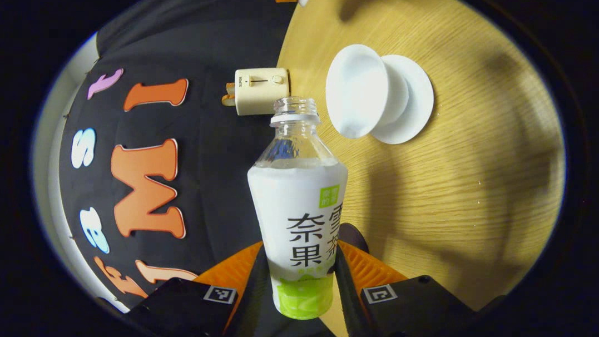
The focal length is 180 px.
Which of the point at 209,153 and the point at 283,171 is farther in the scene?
the point at 209,153

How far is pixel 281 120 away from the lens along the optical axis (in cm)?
9.3

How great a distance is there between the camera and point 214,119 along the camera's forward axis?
0.585 metres

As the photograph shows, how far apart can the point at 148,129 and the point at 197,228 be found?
450mm

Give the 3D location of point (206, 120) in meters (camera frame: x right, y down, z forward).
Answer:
(-0.344, -0.201, 0.571)

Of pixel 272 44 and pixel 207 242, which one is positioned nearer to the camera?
pixel 207 242

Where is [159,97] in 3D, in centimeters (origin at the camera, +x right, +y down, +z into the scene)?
(-56.1, -32.7, 49.1)

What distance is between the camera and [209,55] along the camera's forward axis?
0.593 m

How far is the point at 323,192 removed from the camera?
8.3 cm

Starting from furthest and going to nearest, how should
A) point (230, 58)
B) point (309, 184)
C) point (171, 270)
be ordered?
point (230, 58)
point (171, 270)
point (309, 184)

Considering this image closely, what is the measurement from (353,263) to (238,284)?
72 mm

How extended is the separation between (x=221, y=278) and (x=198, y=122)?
64.0 centimetres

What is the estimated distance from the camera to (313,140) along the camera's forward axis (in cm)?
9.6

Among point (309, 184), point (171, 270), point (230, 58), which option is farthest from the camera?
point (230, 58)

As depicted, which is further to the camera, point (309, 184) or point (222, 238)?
point (222, 238)

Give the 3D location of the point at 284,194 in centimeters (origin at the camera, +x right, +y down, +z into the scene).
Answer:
(-0.7, 1.4, 8.2)

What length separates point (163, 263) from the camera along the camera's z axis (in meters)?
0.387

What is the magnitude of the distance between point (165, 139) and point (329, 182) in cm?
65.3

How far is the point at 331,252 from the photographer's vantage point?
10.0 cm

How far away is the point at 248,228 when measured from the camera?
0.550 metres

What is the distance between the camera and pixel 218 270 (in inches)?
3.27

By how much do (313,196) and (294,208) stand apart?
11mm

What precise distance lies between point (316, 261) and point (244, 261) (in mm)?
48
